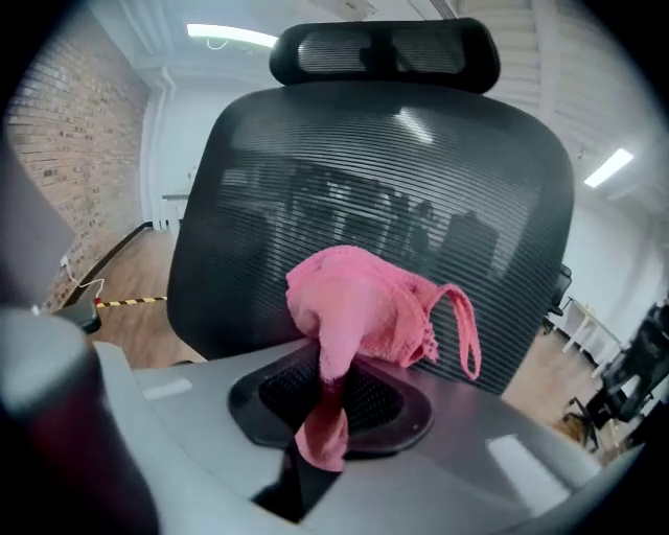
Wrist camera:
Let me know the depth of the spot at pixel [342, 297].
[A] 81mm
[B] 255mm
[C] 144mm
[A]

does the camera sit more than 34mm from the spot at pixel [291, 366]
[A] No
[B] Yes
[B]

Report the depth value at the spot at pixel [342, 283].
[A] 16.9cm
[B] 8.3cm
[B]

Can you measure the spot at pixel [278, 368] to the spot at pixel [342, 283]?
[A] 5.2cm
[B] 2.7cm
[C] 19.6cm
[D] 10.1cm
[A]

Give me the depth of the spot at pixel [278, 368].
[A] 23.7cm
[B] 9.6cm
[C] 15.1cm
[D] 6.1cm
[D]

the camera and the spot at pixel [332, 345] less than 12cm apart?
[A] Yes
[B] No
[A]

